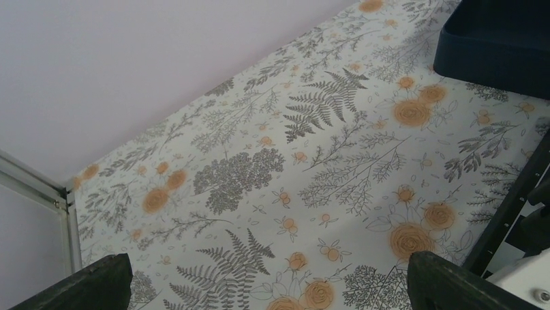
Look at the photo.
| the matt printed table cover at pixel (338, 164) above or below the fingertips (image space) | above |
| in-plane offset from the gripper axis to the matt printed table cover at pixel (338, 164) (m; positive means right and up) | +0.089, -0.084 |
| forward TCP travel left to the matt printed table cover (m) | 0.260 |
